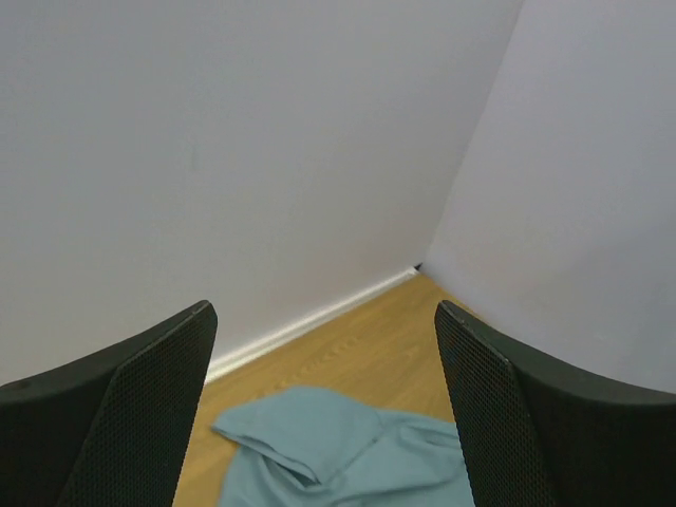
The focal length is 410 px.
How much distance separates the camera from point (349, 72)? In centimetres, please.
About 47.6 cm from the camera.
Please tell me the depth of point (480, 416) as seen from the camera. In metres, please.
Estimated at 0.105 m.
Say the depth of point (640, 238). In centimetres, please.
It's roughly 61.8 cm from the lens.
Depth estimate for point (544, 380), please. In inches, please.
Roughly 3.0 in.
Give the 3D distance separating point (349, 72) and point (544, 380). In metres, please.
The distance is about 0.466 m.
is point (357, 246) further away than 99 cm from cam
no
